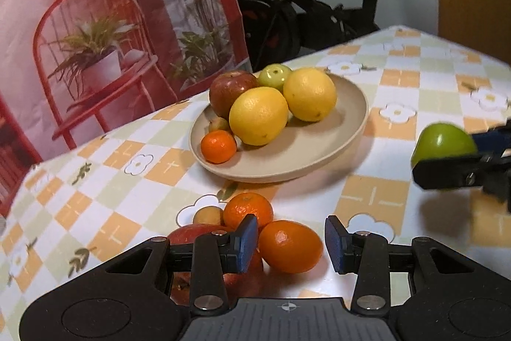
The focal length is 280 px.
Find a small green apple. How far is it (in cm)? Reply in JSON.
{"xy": [439, 140], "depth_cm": 16.4}
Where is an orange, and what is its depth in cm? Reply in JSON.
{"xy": [290, 247], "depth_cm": 17.5}
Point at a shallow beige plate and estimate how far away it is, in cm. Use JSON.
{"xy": [304, 147], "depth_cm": 29.1}
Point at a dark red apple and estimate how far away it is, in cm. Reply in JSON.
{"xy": [230, 85], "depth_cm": 30.9}
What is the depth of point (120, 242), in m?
0.236
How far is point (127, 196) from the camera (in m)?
0.286
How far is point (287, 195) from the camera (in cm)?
25.2
